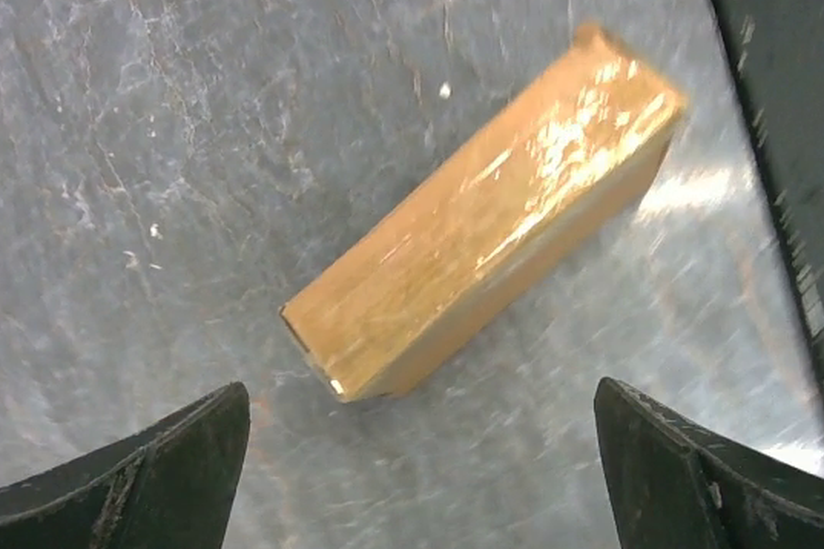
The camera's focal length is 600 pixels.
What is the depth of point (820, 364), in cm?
30.1
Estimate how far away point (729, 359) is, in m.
0.310
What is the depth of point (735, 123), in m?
0.318
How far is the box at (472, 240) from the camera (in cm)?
24.1
